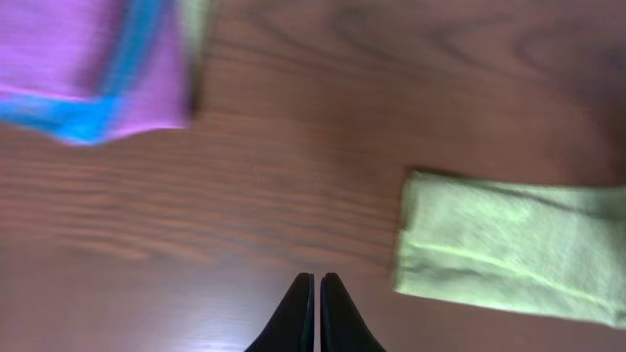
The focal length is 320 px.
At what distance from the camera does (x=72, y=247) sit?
28.4 centimetres

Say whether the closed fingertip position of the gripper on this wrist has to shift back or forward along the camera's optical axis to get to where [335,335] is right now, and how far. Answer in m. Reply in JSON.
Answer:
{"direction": "back", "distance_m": 0.036}

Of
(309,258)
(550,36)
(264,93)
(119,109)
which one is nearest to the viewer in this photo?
(119,109)

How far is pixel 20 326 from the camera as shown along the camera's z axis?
271 millimetres

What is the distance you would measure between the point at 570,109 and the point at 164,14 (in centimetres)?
41.6

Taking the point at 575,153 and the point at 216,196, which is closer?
the point at 216,196

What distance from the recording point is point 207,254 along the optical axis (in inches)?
11.48

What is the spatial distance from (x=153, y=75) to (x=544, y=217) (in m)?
0.393

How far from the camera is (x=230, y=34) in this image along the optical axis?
32.6cm

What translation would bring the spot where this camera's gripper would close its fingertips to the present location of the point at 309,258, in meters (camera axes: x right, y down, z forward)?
(-0.004, 0.043, 0.202)

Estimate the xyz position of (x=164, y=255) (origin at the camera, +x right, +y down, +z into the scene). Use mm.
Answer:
(-137, 72, 289)

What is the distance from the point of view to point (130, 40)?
243 mm

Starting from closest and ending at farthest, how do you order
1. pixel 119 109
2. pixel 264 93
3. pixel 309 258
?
pixel 119 109 → pixel 309 258 → pixel 264 93

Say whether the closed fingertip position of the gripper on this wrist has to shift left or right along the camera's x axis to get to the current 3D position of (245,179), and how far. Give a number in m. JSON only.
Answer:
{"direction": "left", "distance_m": 0.066}

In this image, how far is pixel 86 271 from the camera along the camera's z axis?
11.08 inches

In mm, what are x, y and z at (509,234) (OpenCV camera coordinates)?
(194, 57, 314)

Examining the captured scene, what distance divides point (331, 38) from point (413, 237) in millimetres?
220

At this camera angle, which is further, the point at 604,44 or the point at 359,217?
the point at 604,44

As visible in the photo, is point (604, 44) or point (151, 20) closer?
point (151, 20)

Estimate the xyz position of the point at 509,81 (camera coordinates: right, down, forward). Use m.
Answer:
(0.210, -0.103, 0.341)

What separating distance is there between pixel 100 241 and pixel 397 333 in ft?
0.937

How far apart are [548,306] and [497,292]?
2.09 inches

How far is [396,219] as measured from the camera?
1.014 ft

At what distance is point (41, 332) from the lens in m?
0.271

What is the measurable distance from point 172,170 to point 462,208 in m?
0.284

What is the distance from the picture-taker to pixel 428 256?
304 millimetres

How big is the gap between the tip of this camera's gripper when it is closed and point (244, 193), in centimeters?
21.8
